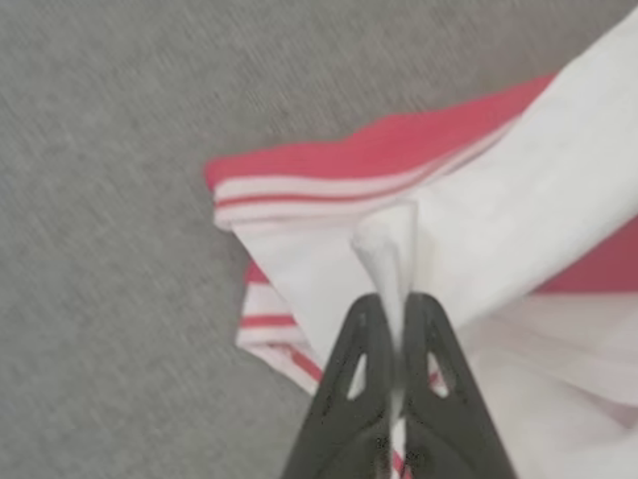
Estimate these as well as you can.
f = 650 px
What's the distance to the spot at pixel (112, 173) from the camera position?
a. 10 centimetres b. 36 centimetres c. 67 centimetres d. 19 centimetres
d
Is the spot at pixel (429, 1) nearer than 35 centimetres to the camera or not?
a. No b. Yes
b
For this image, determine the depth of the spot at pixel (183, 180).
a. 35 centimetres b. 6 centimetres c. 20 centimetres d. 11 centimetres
c
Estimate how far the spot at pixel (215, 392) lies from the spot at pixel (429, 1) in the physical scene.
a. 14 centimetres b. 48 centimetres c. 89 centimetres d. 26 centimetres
a
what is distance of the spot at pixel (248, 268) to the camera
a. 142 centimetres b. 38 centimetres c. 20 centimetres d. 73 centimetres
c
